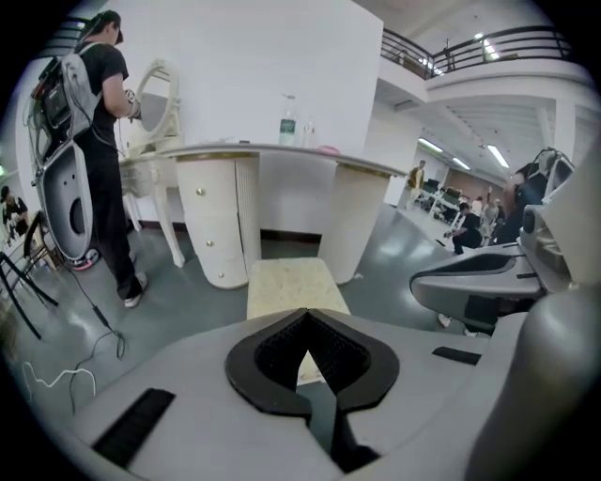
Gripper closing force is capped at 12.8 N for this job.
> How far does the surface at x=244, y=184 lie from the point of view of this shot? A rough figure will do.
54 cm.
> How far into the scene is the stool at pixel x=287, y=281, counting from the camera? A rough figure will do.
38 cm.
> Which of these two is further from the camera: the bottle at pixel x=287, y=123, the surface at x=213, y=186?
The bottle at pixel x=287, y=123.
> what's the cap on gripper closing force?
12.8 N
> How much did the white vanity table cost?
Can't tell the table's price from a photo.
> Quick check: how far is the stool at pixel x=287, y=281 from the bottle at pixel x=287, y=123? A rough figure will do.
80 cm.
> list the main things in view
A white vanity table with drawers, an oval mirror, a bottle with a green label, a pale stool, loose cables on the floor, several people, and grey and black equipment.
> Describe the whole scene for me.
It's a large indoor space with a glossy grey-green floor, white walls and a railed upper level. A white table with drawers stands ahead, and a person in dark clothes wearing a bulky backpack rig is on the left near an oval mirror. More people and equipment are in the background on the right.
